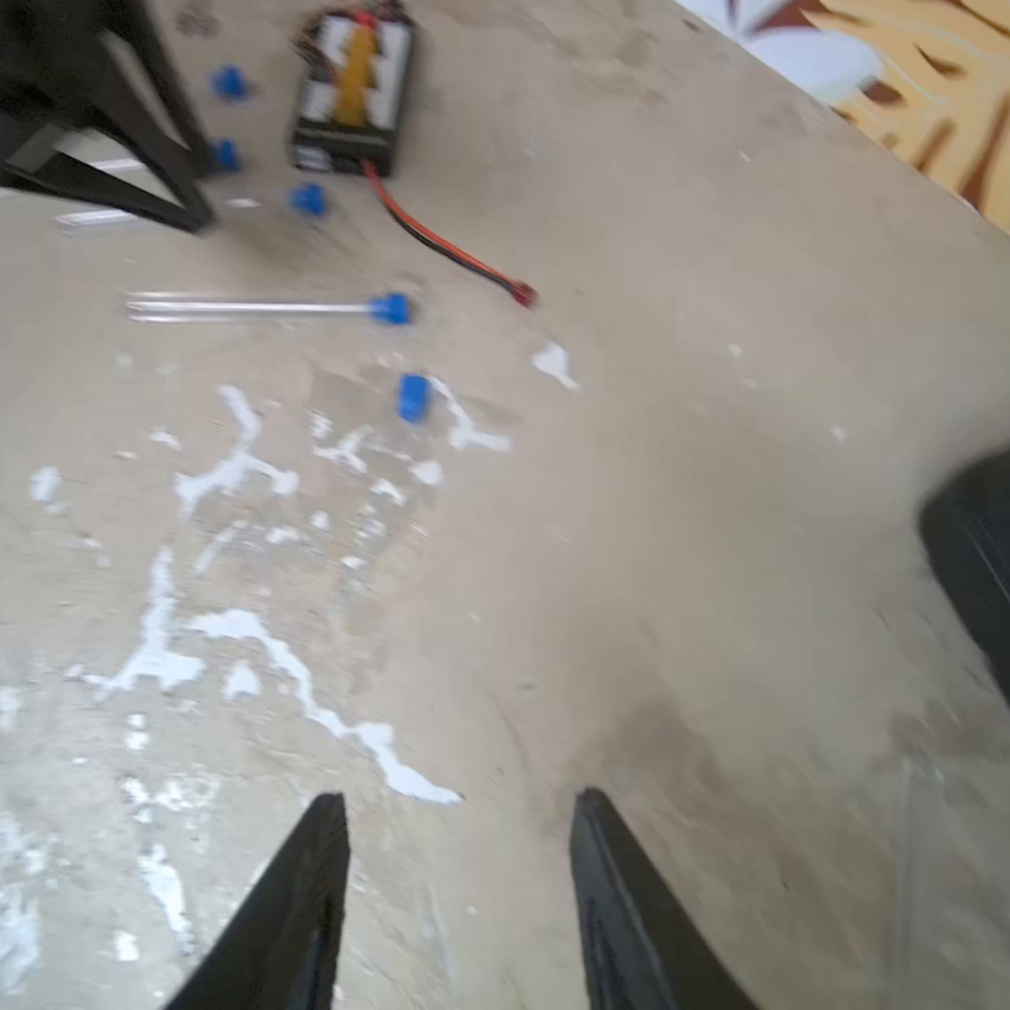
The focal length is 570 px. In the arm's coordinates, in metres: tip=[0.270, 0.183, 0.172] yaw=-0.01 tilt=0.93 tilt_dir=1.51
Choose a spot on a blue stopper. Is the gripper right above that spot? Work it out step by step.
Blue stopper: at (413, 387)
Going straight down, the gripper lands at: (434, 813)
Error right in the picture ≈ -0.016 m
Error up in the picture ≈ 0.187 m
Picture right, in the arm's axes = (cos(yaw), sin(yaw)) = (cos(-0.01), sin(-0.01)) = (1.000, -0.010)
Picture up, in the arm's axes = (-sin(yaw), cos(yaw)) = (0.010, 1.000)
Move = error right × picture right + error up × picture up = -0.016 × (1.000, -0.010) + 0.187 × (0.010, 1.000) = (-0.014, 0.187) m
New position = tip + move = (0.270, 0.183) + (-0.014, 0.187) = (0.256, 0.370) m
Length of the move = √((-0.014)² + 0.187²) = 0.188 m
Lined up (within 0.02 m)? 0.188 ≥ 0.02, so no
